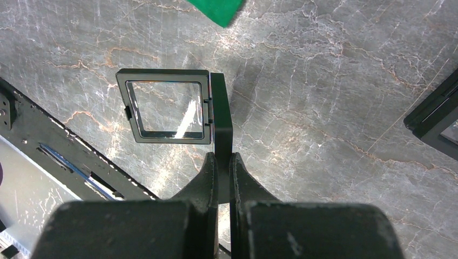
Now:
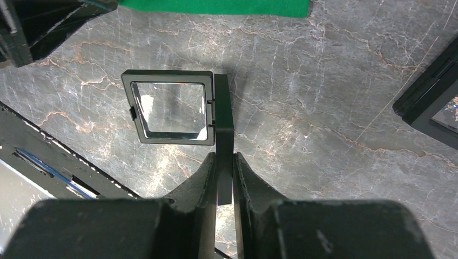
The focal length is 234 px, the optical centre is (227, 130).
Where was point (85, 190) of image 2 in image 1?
[102, 187]
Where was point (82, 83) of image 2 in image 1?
[109, 85]
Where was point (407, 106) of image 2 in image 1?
[417, 121]
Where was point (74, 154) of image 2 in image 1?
[95, 152]
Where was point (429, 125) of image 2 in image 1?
[437, 140]
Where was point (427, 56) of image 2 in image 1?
[438, 76]
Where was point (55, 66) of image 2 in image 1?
[85, 68]
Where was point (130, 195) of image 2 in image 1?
[145, 193]
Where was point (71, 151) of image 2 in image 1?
[92, 149]
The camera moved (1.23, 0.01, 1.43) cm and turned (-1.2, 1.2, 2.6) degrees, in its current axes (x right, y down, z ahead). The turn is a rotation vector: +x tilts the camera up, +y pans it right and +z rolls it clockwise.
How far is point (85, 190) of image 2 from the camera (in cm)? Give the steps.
In image 1: (102, 187)
Lens distortion: small
Corrected for the turn = (102, 187) rotated by (1.2, -1.2, -2.6) degrees = (99, 188)
Parallax in x = 99 − 85 = 14 px
Pixels from centre = 99 − 227 = -128 px
Depth = (focal length × move right − pixels from centre × move ahead) ÷ parallax = (234 × 1.23 − (-128) × 1.43) ÷ 14 = (287.82 − (-183.04)) ÷ 14 = 470.86 ÷ 14 = 33.6 cm
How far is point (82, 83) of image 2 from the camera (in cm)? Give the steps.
In image 1: (109, 85)
Lens distortion: small
Corrected for the turn = (109, 85) rotated by (1.2, -1.2, -2.6) degrees = (100, 85)
Parallax in x = 100 − 82 = 18 px
Pixels from centre = 100 − 227 = -127 px
Depth = (focal length × move right − pixels from centre × move ahead) ÷ parallax = (234 × 1.23 − (-127) × 1.43) ÷ 18 = (287.82 − (-181.61)) ÷ 18 = 469.43 ÷ 18 = 26.1 cm
